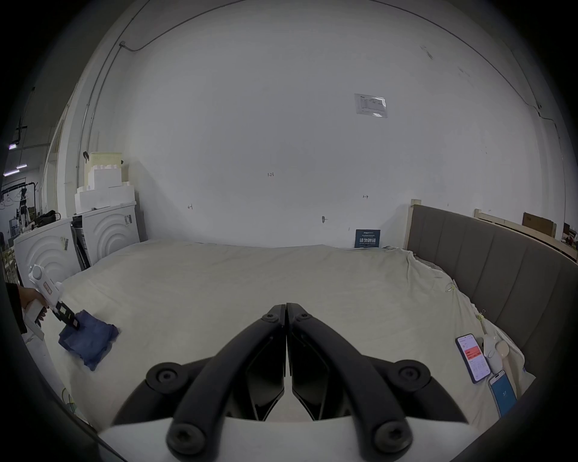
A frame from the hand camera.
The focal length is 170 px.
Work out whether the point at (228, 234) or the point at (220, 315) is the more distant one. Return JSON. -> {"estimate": "point at (228, 234)"}
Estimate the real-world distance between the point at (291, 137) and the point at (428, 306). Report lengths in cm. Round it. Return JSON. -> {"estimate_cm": 111}
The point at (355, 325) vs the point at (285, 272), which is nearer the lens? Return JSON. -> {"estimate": "point at (355, 325)"}
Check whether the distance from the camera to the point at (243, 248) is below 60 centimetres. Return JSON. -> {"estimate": false}
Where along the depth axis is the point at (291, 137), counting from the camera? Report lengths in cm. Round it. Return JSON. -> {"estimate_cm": 98}
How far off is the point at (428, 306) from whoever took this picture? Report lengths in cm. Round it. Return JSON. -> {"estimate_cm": 42}
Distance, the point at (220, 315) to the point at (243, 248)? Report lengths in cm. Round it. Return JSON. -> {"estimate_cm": 63}
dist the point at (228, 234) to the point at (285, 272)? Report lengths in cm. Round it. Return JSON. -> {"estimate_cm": 62}
